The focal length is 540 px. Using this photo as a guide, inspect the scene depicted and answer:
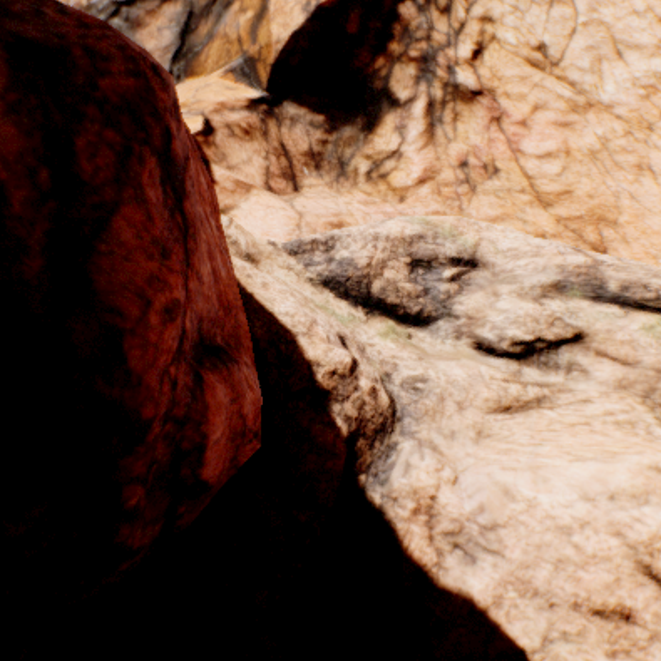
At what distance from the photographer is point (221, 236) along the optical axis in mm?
4570

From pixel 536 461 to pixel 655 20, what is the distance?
16.8m

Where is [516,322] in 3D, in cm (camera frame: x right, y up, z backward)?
(213, 11, -632)

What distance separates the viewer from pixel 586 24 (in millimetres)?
15473

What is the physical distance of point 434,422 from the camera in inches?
236

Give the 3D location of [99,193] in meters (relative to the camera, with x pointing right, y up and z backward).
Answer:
(-1.06, 0.63, -2.37)

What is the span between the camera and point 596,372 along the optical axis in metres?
6.00

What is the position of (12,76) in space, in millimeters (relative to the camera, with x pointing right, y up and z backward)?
(-1356, 1083, -2163)

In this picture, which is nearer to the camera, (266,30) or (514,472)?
(514,472)

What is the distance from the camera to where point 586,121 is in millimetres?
14166

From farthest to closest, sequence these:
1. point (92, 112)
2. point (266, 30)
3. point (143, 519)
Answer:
point (266, 30)
point (143, 519)
point (92, 112)

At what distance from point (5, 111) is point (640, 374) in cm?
601

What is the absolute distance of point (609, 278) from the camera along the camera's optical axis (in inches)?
255

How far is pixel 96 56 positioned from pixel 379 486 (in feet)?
15.3

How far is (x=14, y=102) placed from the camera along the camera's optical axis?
2.10 metres

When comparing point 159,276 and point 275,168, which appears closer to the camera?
point 159,276

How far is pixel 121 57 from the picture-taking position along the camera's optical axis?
2.61 metres

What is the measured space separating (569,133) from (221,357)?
13.3 m

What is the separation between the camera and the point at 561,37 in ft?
49.7

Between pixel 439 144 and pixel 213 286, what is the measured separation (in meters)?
10.6

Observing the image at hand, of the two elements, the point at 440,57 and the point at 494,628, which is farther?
the point at 440,57

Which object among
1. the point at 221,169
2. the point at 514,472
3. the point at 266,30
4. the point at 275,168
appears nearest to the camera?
the point at 514,472

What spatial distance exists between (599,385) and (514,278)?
5.43ft
